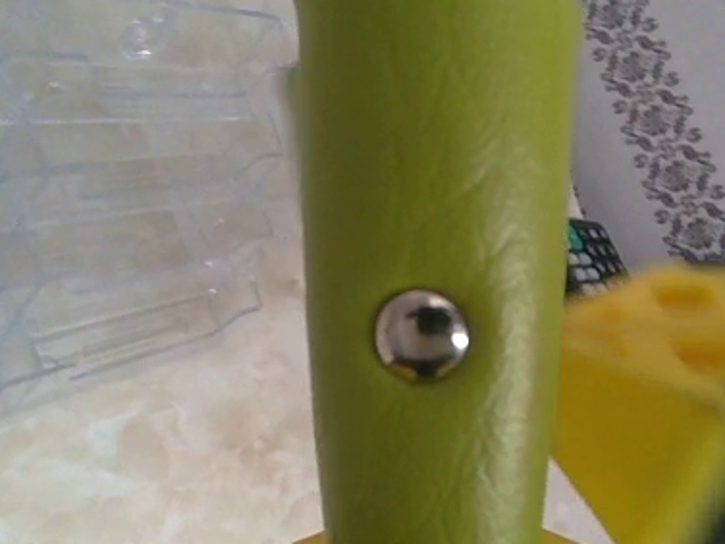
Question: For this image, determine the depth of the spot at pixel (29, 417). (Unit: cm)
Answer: 27.2 centimetres.

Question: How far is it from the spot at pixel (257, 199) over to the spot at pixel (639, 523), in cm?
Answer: 30.7 centimetres.

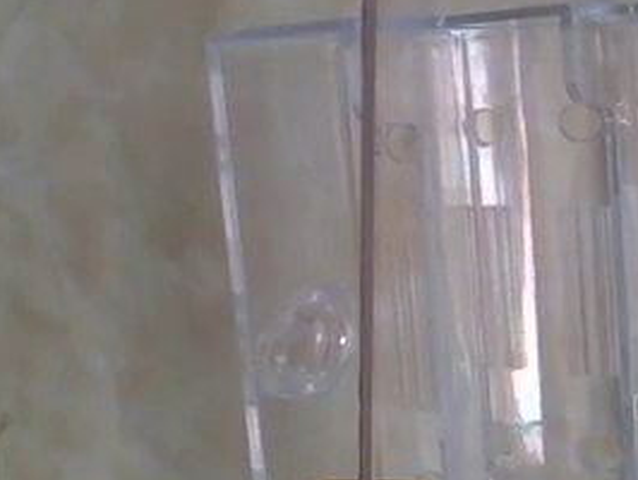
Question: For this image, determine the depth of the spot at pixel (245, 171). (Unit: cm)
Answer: 25.2 centimetres.

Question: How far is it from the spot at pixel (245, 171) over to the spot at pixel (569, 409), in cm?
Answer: 10.2 centimetres.

